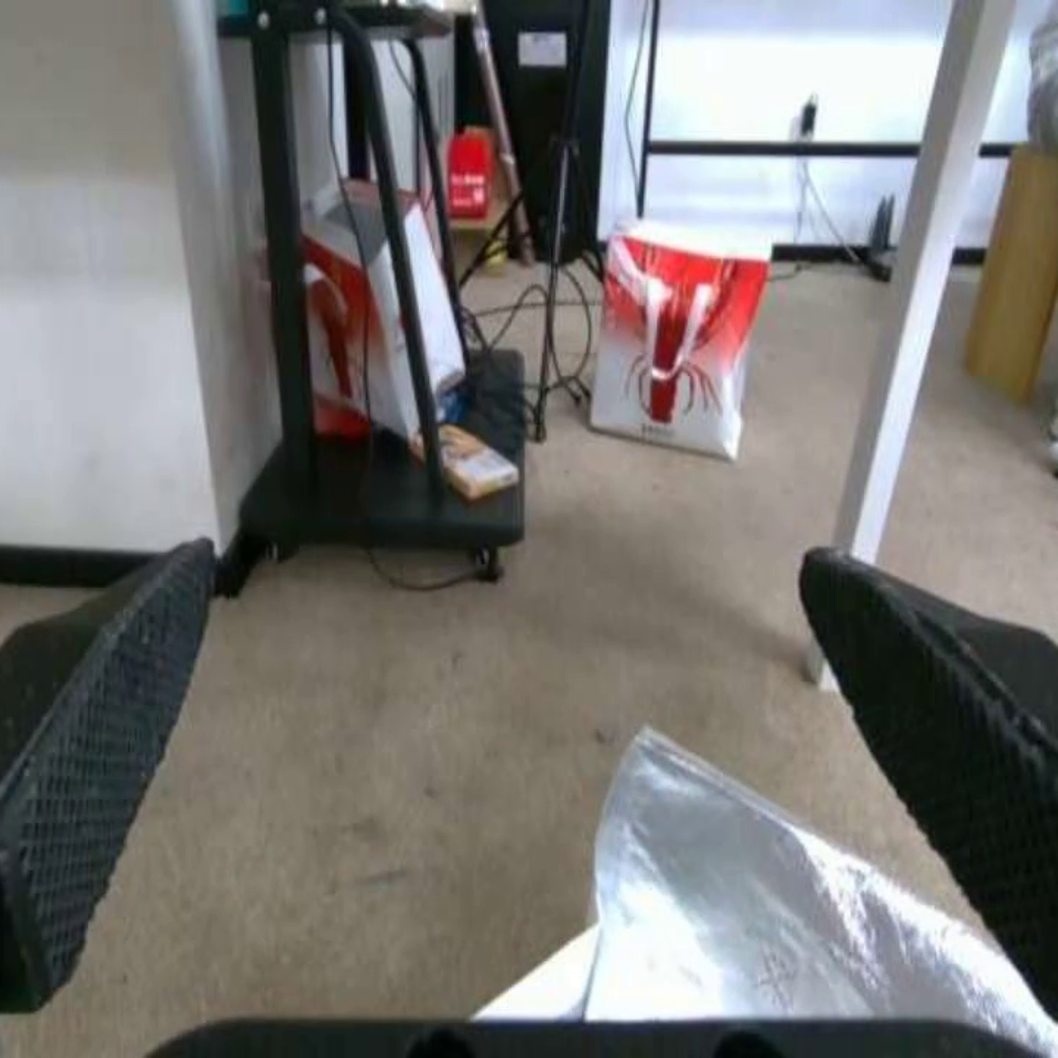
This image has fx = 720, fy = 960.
would the bag at (678, 296) be more than 0.2 metres across yep
What's farther from the viewpoint: the black wheeled stand at (321, 490) or the bag at (678, 296)? the bag
